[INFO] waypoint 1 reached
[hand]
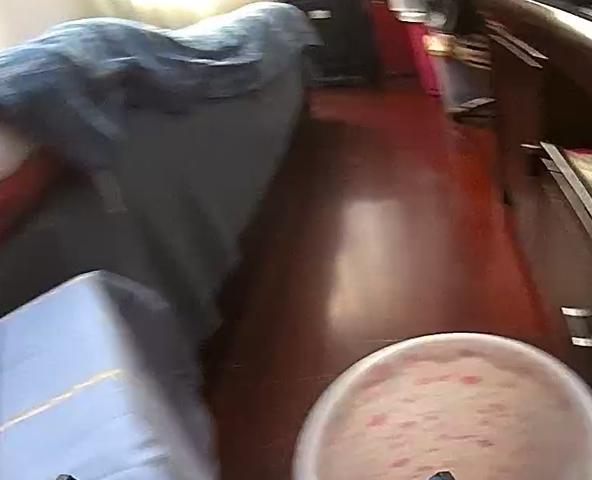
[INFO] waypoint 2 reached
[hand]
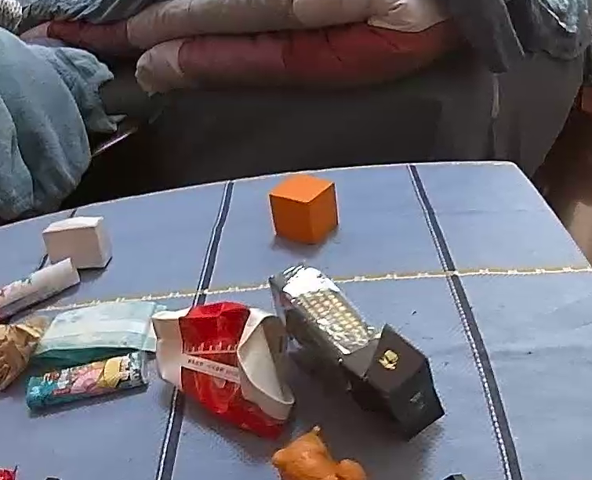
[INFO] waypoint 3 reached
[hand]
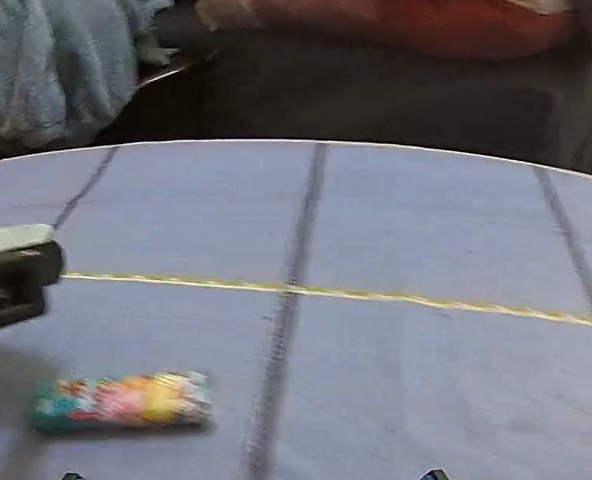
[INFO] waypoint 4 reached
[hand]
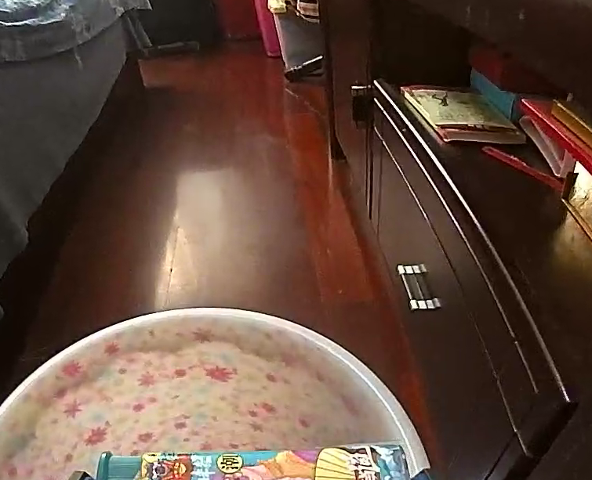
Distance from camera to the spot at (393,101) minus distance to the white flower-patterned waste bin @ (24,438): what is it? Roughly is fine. 457 mm
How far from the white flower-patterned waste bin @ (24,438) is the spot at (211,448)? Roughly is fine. 146 mm
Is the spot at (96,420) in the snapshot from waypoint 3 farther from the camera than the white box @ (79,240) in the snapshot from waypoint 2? no
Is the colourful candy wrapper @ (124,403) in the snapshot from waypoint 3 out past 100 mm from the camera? yes
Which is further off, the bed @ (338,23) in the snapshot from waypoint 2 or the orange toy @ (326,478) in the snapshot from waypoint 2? the bed
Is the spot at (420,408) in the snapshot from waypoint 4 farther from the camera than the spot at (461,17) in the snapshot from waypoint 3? yes
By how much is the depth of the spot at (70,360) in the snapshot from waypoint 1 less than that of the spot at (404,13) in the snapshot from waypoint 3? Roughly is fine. 189 mm
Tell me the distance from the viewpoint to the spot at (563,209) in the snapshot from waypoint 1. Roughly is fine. 731 mm
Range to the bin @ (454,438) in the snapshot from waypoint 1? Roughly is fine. 420 mm
